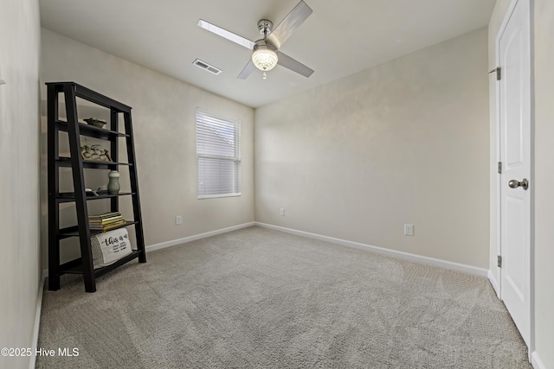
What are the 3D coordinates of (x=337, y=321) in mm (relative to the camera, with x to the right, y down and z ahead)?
(415, 943, 1581)

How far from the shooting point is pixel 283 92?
380 centimetres

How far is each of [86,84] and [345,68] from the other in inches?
121

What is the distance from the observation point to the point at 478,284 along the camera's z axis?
6.84 ft

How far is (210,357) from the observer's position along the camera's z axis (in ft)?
4.17

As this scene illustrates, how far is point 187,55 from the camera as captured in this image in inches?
106

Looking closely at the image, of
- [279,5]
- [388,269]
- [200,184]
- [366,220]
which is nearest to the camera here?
[279,5]

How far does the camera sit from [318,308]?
174 centimetres

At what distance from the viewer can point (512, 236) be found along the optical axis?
1623mm

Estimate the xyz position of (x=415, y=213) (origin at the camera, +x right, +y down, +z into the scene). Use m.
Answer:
(1.62, 0.34, 2.68)

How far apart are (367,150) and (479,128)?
1132 mm

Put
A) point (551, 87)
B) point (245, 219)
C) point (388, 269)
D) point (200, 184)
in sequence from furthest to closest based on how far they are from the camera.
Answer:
1. point (245, 219)
2. point (200, 184)
3. point (388, 269)
4. point (551, 87)

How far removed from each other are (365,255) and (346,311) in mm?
1349

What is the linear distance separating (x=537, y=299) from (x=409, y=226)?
1544 millimetres

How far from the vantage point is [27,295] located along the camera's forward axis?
3.88 feet

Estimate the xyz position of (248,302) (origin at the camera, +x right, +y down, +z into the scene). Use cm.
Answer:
(-23, 94, 183)

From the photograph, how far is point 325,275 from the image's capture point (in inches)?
91.9

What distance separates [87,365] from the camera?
1.21 metres

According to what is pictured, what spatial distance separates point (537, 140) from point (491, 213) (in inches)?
48.6

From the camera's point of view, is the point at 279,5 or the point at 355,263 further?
the point at 355,263

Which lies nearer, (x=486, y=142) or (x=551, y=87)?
(x=551, y=87)

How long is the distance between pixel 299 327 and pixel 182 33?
9.21 ft

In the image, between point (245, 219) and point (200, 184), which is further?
point (245, 219)
